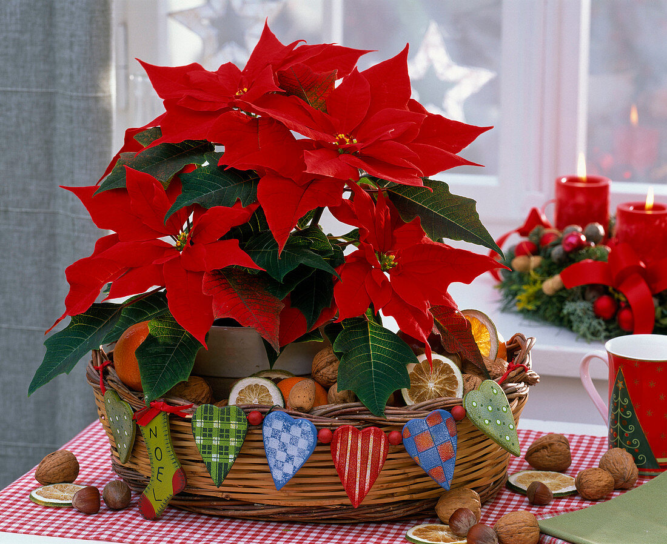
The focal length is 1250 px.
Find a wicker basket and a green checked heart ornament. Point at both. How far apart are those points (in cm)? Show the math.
Wicker basket: pixel (320, 471), depth ≈ 114.8 cm
Green checked heart ornament: pixel (219, 437), depth ≈ 113.5 cm
Gap across the image ≈ 9.8 cm
Depth gap = 114.8 - 113.5 = 1.3 cm
Distance = √(gap across the image² + depth gap²) = √(9.8² + 1.3²) = 9.9 cm
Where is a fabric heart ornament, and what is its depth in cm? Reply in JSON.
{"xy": [358, 458], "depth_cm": 112.6}
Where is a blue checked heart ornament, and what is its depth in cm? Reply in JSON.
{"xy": [433, 444], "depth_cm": 113.7}
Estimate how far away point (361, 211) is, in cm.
115.6
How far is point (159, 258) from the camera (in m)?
1.142
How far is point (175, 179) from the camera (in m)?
1.198
